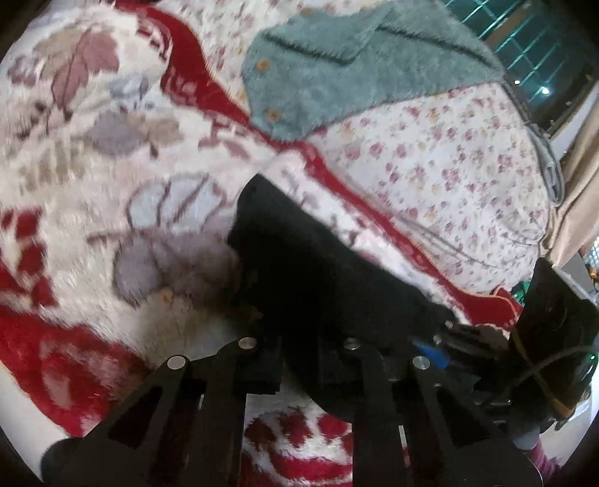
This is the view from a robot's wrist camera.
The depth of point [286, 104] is 14.3 inches.
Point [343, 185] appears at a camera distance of 16.3 inches.
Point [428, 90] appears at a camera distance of 14.3 inches.
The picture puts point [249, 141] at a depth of 11.2 inches.
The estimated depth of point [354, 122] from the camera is 15.4 inches.
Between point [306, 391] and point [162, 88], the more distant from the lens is point [162, 88].
